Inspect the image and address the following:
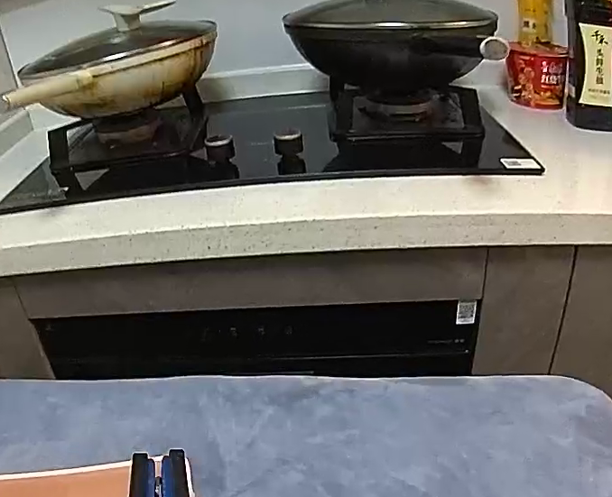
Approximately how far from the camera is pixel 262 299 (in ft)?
2.179

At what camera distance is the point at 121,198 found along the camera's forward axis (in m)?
0.701

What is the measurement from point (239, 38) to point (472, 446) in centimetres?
91.4

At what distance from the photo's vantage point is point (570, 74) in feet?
2.798

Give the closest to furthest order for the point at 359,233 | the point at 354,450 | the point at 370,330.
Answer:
the point at 354,450
the point at 359,233
the point at 370,330

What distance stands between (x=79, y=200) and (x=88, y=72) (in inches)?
7.06

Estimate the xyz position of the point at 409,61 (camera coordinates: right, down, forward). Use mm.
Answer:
(146, -246, 708)

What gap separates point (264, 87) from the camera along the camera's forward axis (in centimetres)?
109.0

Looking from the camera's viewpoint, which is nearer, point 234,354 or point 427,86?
point 234,354

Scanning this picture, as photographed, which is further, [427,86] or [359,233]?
[427,86]

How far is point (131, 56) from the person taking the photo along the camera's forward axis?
71.2cm

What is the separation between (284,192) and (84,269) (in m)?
0.259

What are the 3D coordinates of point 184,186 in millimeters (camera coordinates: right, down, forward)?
(-153, -81, 707)

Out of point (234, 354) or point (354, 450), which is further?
point (234, 354)

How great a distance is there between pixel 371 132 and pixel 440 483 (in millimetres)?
547

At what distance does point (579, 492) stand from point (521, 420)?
8.2 cm

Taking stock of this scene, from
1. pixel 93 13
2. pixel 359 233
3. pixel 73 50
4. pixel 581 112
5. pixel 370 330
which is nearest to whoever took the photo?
pixel 359 233

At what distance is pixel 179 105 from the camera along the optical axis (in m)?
0.948

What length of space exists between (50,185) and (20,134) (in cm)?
40.7

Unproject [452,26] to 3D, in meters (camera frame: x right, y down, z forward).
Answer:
(0.200, -0.283, 0.664)

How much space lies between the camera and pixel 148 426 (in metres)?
0.424

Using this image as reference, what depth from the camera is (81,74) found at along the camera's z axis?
69.2cm

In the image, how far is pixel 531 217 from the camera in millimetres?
596
